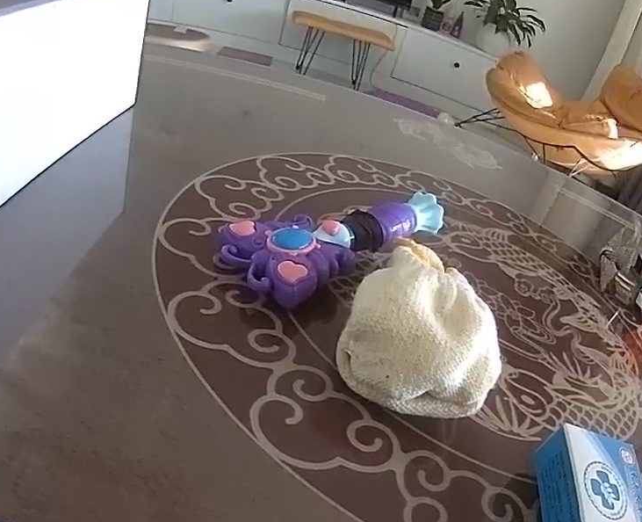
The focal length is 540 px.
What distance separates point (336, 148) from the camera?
412 millimetres

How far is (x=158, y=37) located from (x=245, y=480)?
104.18 inches

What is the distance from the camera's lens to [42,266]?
0.211 meters

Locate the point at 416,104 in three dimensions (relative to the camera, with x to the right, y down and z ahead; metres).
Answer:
(0.489, -0.802, 2.638)

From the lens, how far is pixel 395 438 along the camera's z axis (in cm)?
19.0

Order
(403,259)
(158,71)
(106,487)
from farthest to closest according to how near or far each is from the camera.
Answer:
(158,71) > (403,259) > (106,487)

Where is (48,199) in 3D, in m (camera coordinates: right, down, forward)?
(-0.138, -0.037, 0.255)

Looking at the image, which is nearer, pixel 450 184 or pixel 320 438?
pixel 320 438

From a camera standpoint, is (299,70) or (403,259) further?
(299,70)

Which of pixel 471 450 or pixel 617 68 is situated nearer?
pixel 471 450

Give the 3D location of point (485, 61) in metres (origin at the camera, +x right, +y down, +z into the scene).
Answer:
(0.861, -1.062, 2.613)

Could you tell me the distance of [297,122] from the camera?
0.438 meters

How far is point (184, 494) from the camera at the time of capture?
0.480ft

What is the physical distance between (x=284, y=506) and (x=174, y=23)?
2.956m

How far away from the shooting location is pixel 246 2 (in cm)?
257.4

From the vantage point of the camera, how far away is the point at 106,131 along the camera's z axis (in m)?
0.339

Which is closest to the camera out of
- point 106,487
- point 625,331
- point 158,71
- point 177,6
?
point 106,487

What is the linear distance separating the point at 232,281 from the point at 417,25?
9.021 ft

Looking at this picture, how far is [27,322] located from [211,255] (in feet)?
0.304

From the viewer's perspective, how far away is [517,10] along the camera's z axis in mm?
2528

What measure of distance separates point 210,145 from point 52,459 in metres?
0.254

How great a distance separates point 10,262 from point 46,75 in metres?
0.105

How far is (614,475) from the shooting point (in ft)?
0.554
